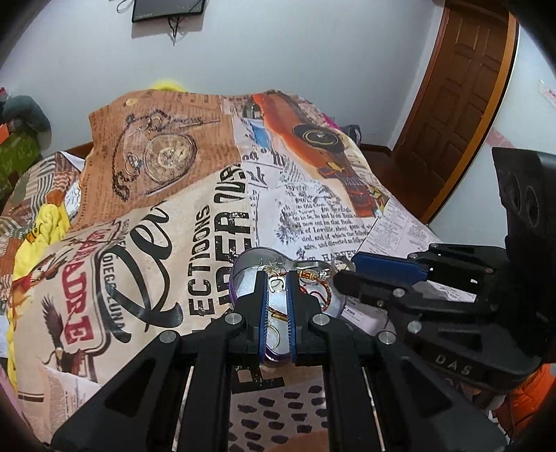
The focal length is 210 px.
Operator: Which one is less deep in the scene, pixel <282, 122> or the newspaper-print bedspread at pixel <208, 208>?
Robot: newspaper-print bedspread at pixel <208, 208>
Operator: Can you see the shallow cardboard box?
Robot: No
